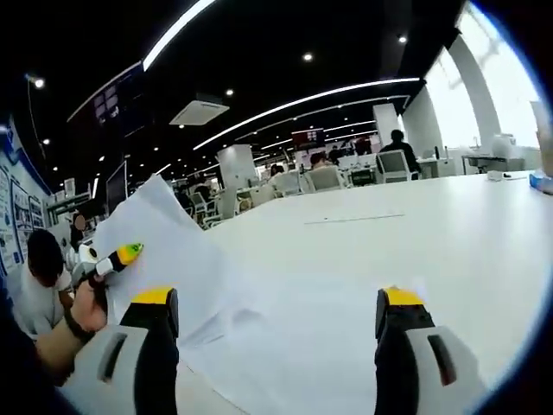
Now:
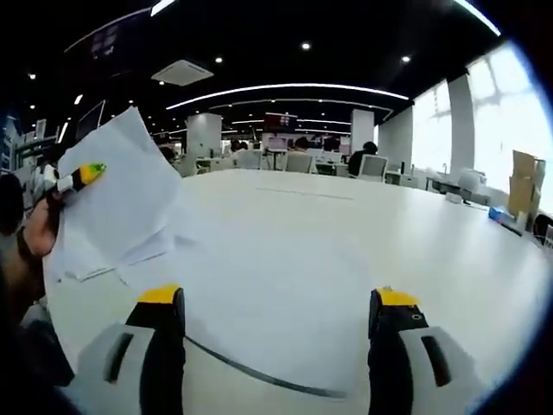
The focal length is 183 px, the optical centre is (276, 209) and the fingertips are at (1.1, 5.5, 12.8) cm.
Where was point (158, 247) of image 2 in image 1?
[218, 330]
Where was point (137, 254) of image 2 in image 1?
[199, 338]
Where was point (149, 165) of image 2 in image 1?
[187, 237]
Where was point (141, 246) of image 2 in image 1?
[201, 330]
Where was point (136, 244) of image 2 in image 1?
[195, 328]
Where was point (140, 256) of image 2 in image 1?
[202, 340]
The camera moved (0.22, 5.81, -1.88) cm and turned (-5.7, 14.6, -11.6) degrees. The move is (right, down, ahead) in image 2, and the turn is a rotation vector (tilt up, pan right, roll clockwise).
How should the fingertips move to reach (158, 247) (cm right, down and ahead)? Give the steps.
Match in image 1: (218, 330)
Lens distortion: too large to triangulate
Depth ~ 17.6 cm
Right of the camera ~ -13.7 cm
Down from the camera ~ 4.4 cm
From the fingertips = (right, down, depth) - fingertips = (-13.7, 4.4, 17.6) - (1.1, 5.5, 12.8) = (-14.8, -1.1, 4.8) cm
Would the fingertips close on that exact spot? no
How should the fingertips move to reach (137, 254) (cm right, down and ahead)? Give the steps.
Match in image 1: (199, 338)
Lens distortion: too large to triangulate
Depth ~ 15.7 cm
Right of the camera ~ -15.7 cm
Down from the camera ~ 5.0 cm
From the fingertips = (right, down, depth) - fingertips = (-15.7, 5.0, 15.7) - (1.1, 5.5, 12.8) = (-16.8, -0.5, 2.9) cm
Would the fingertips close on that exact spot? no
